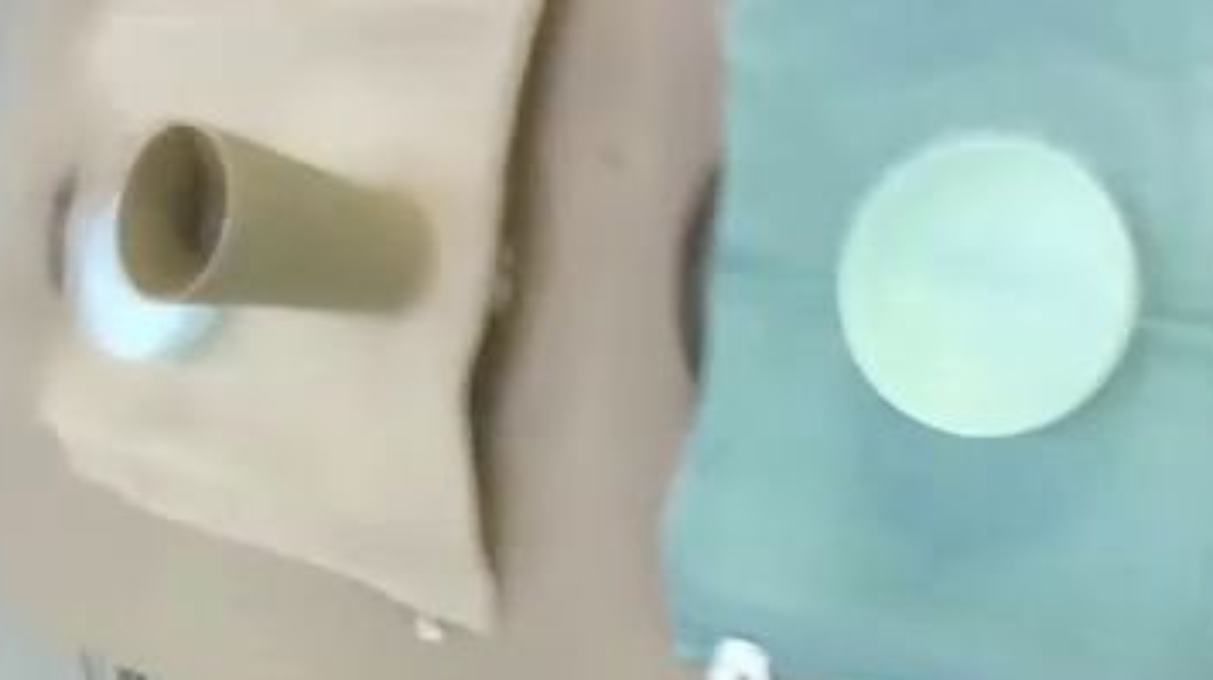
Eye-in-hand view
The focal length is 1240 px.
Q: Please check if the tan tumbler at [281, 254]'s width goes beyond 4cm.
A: Yep
